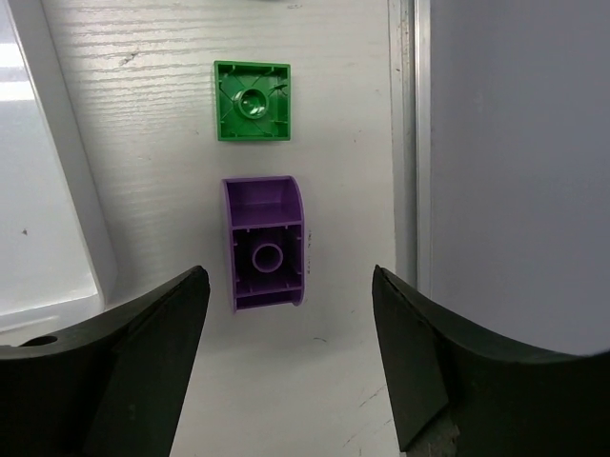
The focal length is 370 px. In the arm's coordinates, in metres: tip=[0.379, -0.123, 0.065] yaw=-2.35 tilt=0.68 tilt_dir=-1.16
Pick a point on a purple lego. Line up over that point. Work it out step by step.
Purple lego: pixel (263, 205)
Spot straight below the gripper: (281, 264)
Gap right in the image ≈ -0.004 m
Gap up in the image ≈ 0.023 m
Image right, in the arm's axes = (cos(yaw), sin(yaw)) = (cos(-2.35), sin(-2.35)) = (-0.703, -0.711)
Image up, in the arm's axes = (-sin(yaw), cos(yaw)) = (0.711, -0.703)
Move = gap right * image right + gap up * image up = -0.004 * (-0.703, -0.711) + 0.023 * (0.711, -0.703) = (0.019, -0.013) m
New position = tip + move = (0.379, -0.123) + (0.019, -0.013) = (0.398, -0.136) m
Length of the move = sqrt(0.019^2 + (-0.013)^2) = 0.023 m
Lined up before the move (within 0.02 m)? 0.023 >= 0.02, so no
